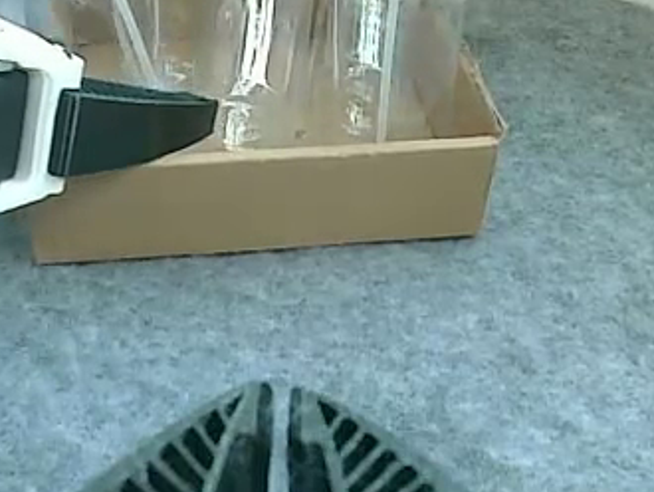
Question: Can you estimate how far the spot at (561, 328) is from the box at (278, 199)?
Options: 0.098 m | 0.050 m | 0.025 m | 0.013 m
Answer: 0.098 m

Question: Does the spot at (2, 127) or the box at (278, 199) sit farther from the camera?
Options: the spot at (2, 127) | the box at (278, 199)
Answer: the box at (278, 199)

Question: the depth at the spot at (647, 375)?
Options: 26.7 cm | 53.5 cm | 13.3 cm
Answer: 26.7 cm

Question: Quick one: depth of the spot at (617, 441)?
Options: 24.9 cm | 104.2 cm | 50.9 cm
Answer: 24.9 cm

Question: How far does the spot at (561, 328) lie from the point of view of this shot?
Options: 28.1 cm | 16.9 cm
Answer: 28.1 cm

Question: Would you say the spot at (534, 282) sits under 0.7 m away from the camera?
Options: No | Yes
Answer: Yes

